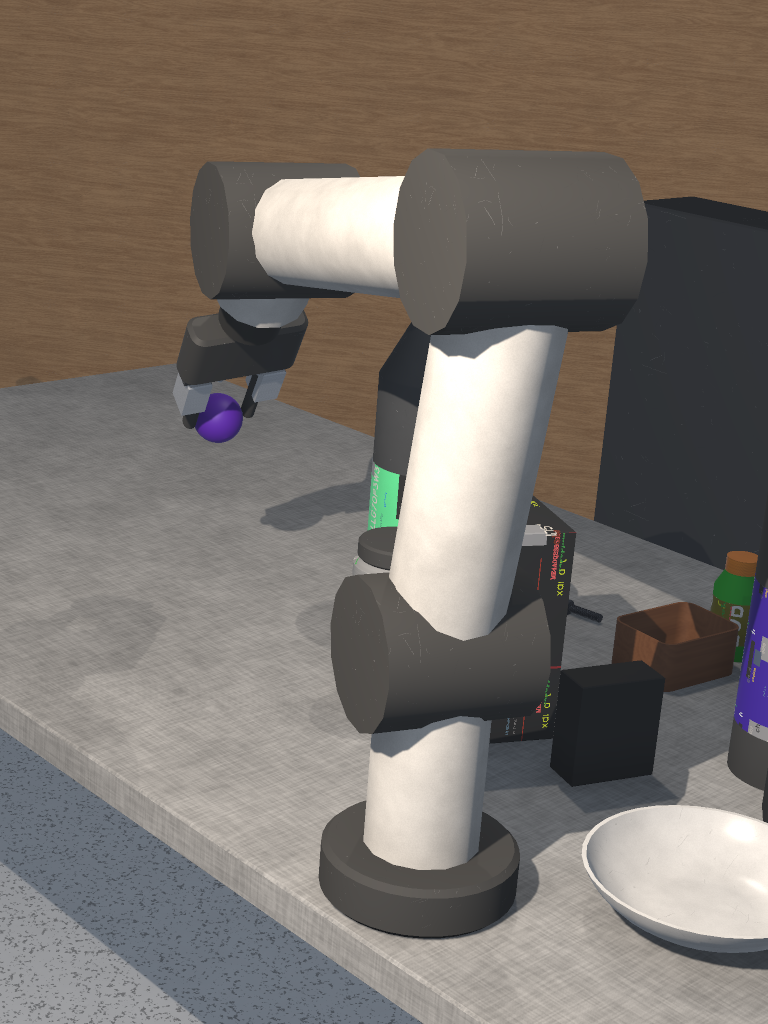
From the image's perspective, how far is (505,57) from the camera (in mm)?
3797

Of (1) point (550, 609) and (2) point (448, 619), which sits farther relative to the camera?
(1) point (550, 609)

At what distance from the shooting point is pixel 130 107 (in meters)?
3.950

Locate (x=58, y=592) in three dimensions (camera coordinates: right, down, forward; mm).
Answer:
(-294, 73, 1586)

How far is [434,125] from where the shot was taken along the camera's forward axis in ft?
12.679

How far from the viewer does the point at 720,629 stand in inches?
60.20

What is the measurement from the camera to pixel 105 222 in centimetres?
404.2

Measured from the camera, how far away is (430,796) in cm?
108.8

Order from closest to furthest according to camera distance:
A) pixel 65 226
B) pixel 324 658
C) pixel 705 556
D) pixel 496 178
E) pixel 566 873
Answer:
pixel 496 178 < pixel 566 873 < pixel 324 658 < pixel 705 556 < pixel 65 226

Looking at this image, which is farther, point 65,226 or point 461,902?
point 65,226

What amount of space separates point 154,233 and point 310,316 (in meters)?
0.406

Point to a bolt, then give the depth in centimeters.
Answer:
[583,612], 161.0 centimeters

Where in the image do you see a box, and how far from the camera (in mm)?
(606, 722), 1292 mm

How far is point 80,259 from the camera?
4.078 metres

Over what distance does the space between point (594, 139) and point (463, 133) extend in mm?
287

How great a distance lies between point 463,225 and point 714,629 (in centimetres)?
72.6

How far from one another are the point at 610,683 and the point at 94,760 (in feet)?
1.256

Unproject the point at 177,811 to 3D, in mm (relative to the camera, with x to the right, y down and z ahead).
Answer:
(-144, 209, 1223)

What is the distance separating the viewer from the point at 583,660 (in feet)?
5.003
